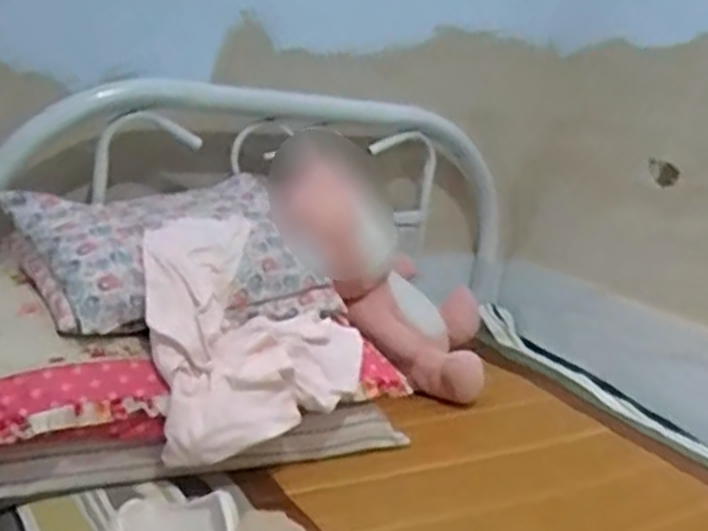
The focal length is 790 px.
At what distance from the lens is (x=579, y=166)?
183.5 centimetres

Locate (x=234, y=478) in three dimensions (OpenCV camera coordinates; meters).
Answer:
(-0.185, 0.328, 1.223)

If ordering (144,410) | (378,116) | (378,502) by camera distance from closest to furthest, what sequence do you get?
(144,410) < (378,502) < (378,116)

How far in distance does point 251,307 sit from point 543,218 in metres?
0.922

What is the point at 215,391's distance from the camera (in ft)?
3.676

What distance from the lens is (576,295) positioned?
1.880 meters

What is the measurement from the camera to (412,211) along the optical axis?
5.961ft

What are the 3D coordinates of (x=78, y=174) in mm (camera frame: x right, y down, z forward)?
(-512, -169, 1469)

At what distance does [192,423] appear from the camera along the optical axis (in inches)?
42.66

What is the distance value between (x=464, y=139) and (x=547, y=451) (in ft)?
2.333

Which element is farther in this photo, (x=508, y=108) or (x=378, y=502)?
(x=508, y=108)

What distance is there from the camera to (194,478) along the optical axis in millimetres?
1183

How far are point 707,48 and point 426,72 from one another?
1.867 feet

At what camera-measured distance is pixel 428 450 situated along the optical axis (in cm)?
138.1

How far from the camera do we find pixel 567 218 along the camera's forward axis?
1896 mm

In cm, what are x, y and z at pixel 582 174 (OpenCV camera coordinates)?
(52.6, -21.1, 183.3)

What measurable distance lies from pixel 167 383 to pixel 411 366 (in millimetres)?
594

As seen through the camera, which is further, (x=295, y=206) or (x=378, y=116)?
(x=378, y=116)

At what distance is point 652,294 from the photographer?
174.6 cm

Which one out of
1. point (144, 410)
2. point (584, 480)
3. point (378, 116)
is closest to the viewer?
point (144, 410)

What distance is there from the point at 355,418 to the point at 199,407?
33.2 centimetres

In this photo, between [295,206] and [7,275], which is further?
[295,206]

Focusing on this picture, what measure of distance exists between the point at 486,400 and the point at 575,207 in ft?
1.787
